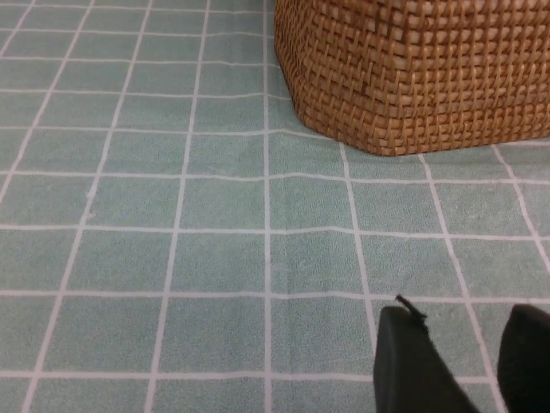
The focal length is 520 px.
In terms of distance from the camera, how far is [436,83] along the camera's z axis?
28.7 cm

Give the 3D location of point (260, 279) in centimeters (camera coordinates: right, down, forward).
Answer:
(-0.7, 3.5, 25.0)

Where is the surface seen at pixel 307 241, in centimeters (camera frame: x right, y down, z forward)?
(1.7, 1.8, 26.9)

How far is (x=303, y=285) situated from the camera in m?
0.249

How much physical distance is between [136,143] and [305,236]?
12.5cm

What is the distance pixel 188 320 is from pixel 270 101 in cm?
18.0

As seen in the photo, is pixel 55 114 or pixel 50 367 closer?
pixel 50 367

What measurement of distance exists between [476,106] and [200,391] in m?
0.221

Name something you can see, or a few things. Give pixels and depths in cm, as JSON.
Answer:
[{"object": "basket", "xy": [433, 75], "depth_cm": 28.3}]

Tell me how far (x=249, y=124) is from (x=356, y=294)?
0.143 m

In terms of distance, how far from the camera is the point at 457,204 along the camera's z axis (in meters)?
0.294

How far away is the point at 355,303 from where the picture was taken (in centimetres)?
24.3

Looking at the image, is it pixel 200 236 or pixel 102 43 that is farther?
pixel 102 43

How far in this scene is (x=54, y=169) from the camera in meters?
0.298

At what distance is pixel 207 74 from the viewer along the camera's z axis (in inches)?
14.89

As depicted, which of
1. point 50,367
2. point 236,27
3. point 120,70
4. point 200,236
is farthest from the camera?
point 236,27

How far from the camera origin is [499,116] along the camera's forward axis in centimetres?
31.6

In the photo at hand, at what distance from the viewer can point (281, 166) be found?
31.0 centimetres
